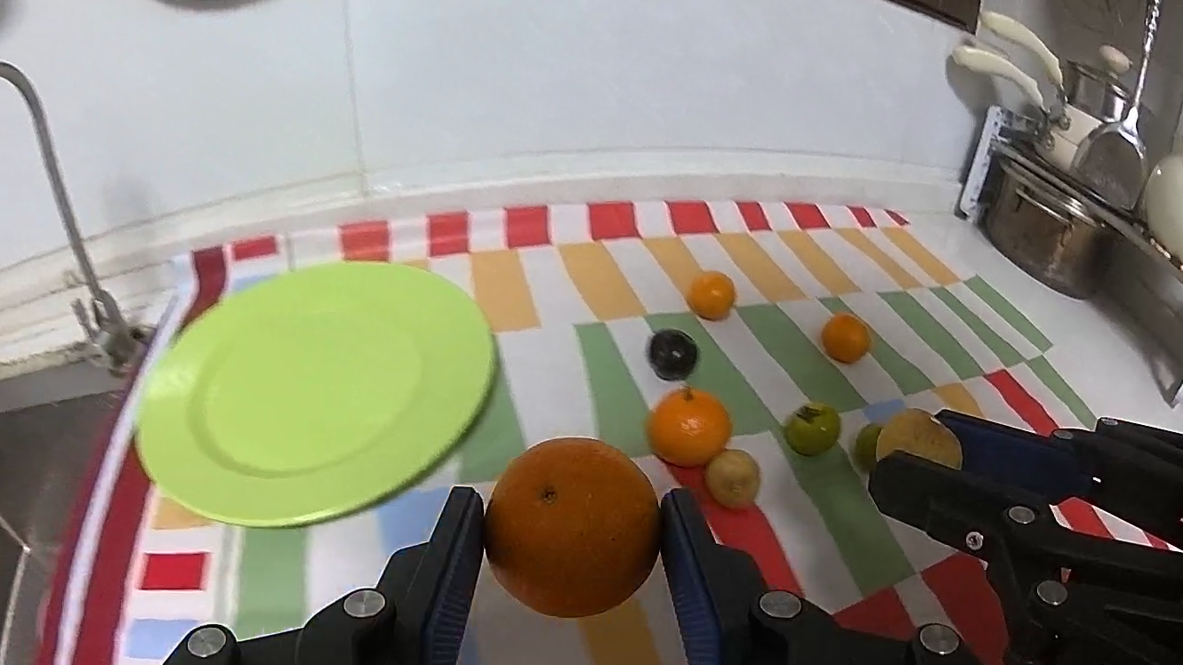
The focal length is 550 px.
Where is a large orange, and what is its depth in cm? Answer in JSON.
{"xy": [569, 523], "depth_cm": 10.5}
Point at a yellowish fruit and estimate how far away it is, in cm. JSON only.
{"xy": [911, 431], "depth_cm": 14.7}
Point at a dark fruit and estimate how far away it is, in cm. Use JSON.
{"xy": [673, 355], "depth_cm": 30.2}
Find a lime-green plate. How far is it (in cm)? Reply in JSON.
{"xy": [322, 387], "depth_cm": 28.9}
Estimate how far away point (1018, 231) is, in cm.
47.5
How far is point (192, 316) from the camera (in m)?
0.350
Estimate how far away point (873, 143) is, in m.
0.508
